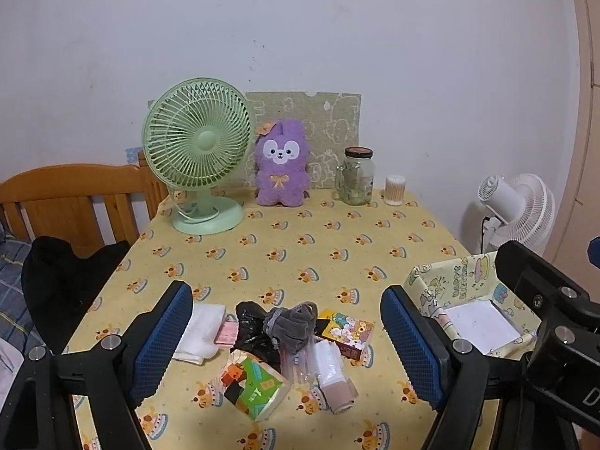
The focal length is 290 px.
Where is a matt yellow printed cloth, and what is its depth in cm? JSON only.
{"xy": [329, 255], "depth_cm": 52.0}
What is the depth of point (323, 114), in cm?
73.6
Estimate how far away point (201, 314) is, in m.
0.336
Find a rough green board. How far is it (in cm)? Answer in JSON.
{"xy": [329, 126], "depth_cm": 75.0}
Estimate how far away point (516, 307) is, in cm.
29.6
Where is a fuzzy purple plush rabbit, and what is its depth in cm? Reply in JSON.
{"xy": [281, 170], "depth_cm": 68.7}
